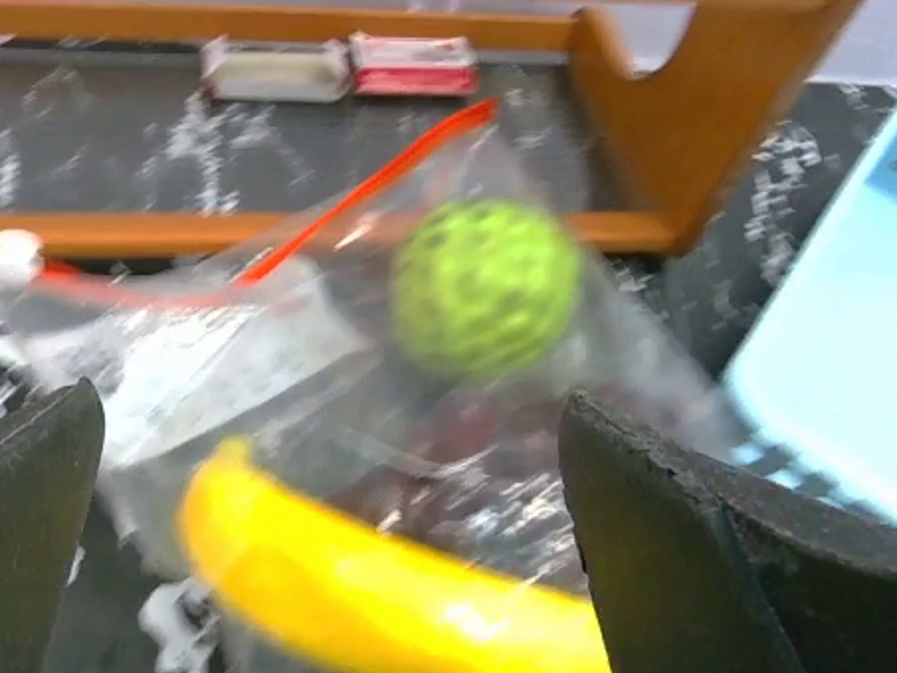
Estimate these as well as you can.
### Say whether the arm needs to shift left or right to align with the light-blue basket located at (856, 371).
For the light-blue basket, it's right.

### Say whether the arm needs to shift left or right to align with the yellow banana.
For the yellow banana, it's right.

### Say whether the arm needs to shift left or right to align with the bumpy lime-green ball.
For the bumpy lime-green ball, it's right.

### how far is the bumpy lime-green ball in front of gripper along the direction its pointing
The bumpy lime-green ball is 11.8 centimeters ahead.

